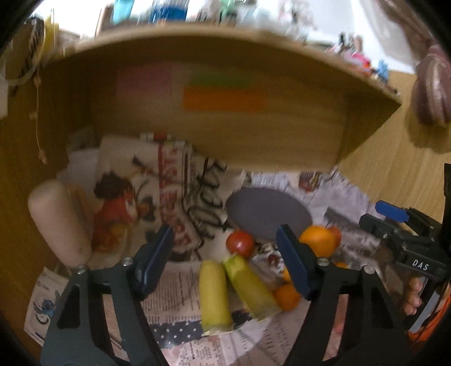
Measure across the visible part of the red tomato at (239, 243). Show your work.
Physical span ≈ 4.8 cm
Edges: (227, 237), (254, 250)
Apparent span = √((254 - 227)² + (250 - 237)²) = 30 px
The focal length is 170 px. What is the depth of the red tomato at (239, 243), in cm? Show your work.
Distance from the camera = focal length × physical span / apparent span = 170 × 4.8 / 30 = 27.2 cm
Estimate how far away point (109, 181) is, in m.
0.275
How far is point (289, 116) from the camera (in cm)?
43.7
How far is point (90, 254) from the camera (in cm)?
22.1
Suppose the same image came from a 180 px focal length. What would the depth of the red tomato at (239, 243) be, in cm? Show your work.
Distance from the camera = focal length × physical span / apparent span = 180 × 4.8 / 30 = 28.8 cm
